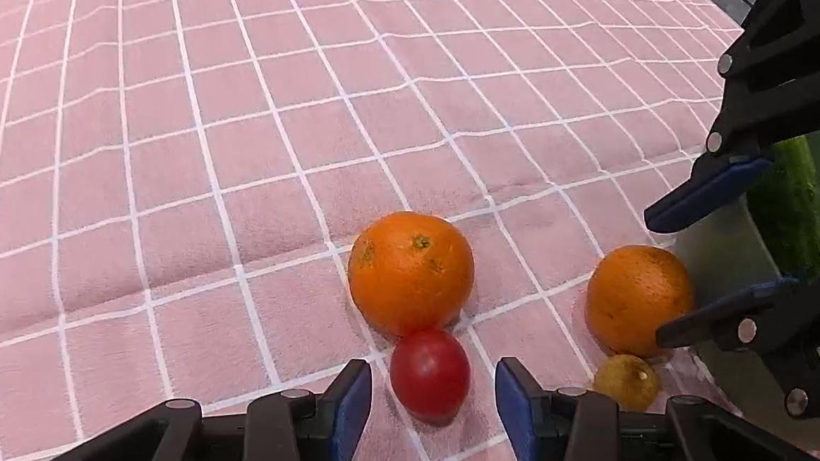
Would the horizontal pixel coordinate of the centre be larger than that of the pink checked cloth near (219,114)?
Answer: yes
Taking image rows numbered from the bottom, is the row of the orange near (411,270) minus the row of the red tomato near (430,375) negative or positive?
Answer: positive
